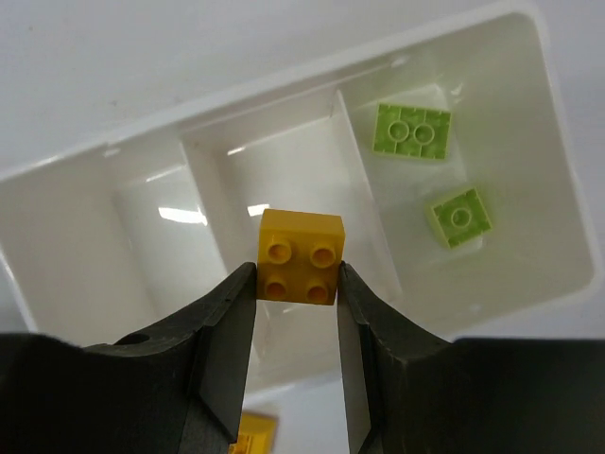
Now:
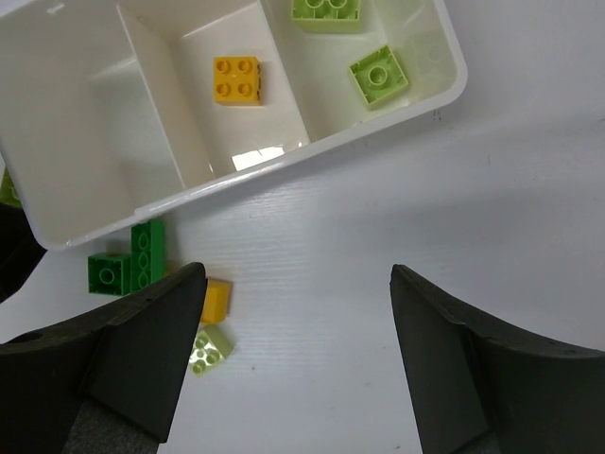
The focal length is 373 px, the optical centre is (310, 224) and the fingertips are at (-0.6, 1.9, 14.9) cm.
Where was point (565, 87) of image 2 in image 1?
out of view
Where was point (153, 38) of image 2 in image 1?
[207, 162]
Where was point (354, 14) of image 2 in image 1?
[440, 154]
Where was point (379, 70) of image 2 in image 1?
[463, 212]
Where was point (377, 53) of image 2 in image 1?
[463, 195]
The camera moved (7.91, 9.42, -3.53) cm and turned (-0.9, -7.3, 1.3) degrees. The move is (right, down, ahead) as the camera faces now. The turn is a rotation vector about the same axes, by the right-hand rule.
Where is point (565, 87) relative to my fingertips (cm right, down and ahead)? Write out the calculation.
In image 1: out of view, so can't triangulate
Depth ≈ 26.7 cm
Right of the camera ≈ 18.6 cm
Down from the camera ≈ -10.0 cm
Offset = (right, down, depth) - fingertips = (18.6, -10.0, 26.7) - (-0.6, 1.9, 14.9) = (19.2, -11.9, 11.8) cm
Between the fingers? no
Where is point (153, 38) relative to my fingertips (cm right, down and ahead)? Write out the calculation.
In image 1: (207, 162)
Lens distortion: small
Without the rotation = (207, 162) rotated by (0.9, 7.3, -1.3) degrees = (255, 159)
Shift in y = 159 - 38 = 121 px
Pixels from centre = 159 - 224 = -65 px
Depth = (focal length * move down - pixels from centre * move ahead) / shift = (373 * 9.42 - (-65) * (-3.53)) / 121 = (3513.66 - 229.45) / 121 = 3284.21 / 121 = 27.1 cm
Right of the camera ≈ -11.6 cm
Down from the camera ≈ -13.7 cm
Offset = (right, down, depth) - fingertips = (-11.6, -13.7, 27.1) - (-0.6, 1.9, 14.9) = (-11.0, -15.6, 12.2) cm
Between the fingers? no
